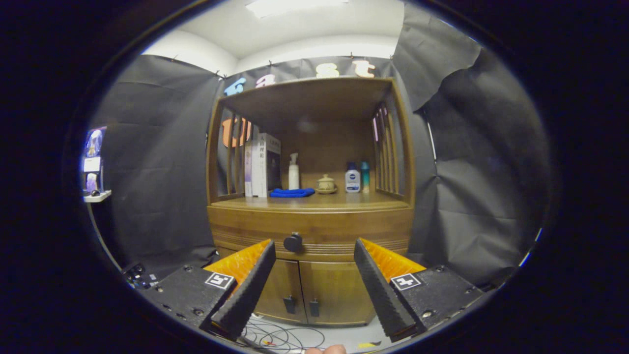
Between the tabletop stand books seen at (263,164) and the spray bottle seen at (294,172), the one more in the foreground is the tabletop stand books.
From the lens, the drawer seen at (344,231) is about 32.6 centimetres away.
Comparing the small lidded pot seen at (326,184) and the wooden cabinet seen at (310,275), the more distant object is the small lidded pot.
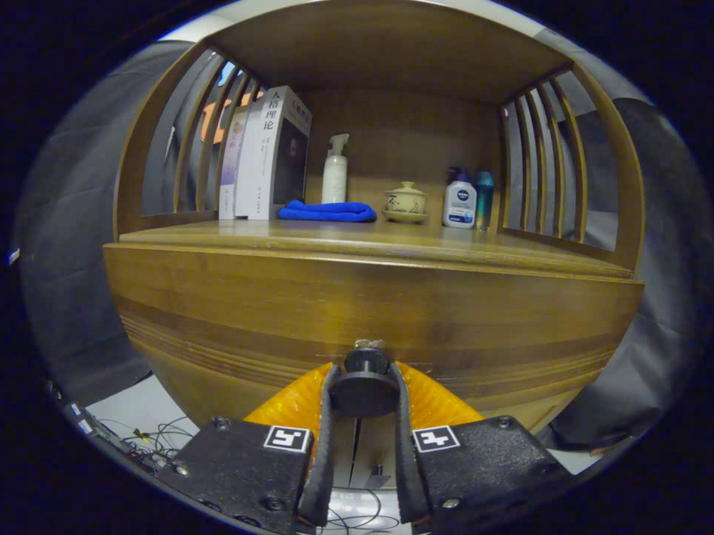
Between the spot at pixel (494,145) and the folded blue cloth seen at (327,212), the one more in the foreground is the folded blue cloth seen at (327,212).
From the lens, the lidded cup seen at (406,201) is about 38.1 centimetres away.
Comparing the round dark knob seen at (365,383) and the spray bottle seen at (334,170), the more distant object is the spray bottle.
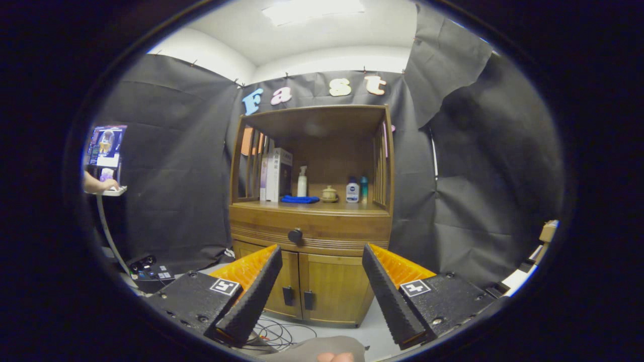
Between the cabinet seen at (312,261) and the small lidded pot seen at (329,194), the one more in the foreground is the cabinet.
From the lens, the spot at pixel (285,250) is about 46.7 centimetres away.
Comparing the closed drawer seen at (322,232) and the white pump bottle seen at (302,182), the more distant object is the white pump bottle.
